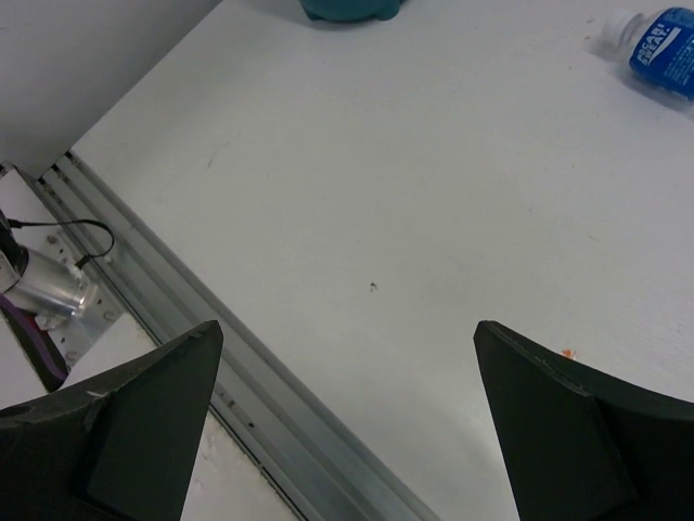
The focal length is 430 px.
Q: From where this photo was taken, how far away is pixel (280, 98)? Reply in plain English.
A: It's roughly 56.8cm from the lens.
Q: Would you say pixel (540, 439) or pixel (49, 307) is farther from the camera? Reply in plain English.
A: Pixel (49, 307) sits farther back.
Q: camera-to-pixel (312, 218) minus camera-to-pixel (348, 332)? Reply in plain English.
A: Around 6.6cm deeper.
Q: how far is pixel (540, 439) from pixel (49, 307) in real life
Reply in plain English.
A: Approximately 55.0cm.
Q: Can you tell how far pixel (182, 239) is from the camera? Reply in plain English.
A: The depth is 51.6cm.
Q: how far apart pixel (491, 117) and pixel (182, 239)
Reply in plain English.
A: Around 38.3cm, point to point.
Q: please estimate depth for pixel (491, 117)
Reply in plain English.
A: It's roughly 46.0cm from the lens.
